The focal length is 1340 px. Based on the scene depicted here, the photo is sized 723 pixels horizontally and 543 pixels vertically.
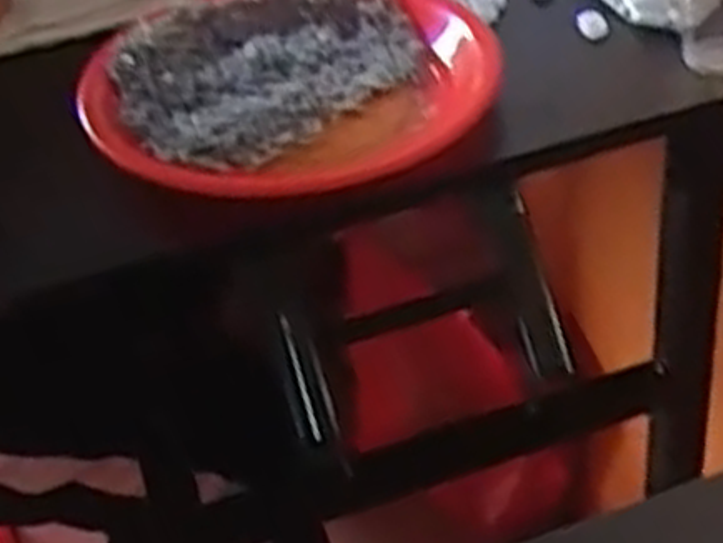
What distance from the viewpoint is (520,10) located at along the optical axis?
883 mm

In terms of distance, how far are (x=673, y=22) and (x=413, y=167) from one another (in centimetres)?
23.0

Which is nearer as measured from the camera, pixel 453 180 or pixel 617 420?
pixel 453 180

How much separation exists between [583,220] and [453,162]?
1.957 feet

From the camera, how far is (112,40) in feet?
2.740

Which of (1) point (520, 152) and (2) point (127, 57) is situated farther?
(2) point (127, 57)

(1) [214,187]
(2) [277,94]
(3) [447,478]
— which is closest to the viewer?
(1) [214,187]

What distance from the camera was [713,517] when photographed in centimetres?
52.6

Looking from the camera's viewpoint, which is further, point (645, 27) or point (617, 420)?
point (617, 420)

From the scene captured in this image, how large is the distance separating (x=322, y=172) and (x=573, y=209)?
2.007 feet

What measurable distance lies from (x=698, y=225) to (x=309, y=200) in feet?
0.921

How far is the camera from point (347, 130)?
75.6 cm

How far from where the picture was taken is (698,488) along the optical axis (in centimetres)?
52.4

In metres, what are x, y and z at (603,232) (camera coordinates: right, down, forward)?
(0.237, -0.038, 1.301)

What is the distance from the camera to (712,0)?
2.677ft

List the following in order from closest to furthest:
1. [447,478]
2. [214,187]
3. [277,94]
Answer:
1. [214,187]
2. [277,94]
3. [447,478]

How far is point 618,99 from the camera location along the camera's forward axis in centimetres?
78.7

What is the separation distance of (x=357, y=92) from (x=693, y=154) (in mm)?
204

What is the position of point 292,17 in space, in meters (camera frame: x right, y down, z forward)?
(-0.043, -0.159, 0.835)

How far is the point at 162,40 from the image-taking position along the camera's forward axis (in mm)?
829

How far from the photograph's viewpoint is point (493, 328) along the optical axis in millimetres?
1443

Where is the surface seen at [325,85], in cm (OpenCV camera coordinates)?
(-2.2, -11.3, 80.9)

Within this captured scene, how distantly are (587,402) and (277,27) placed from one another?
0.328 metres
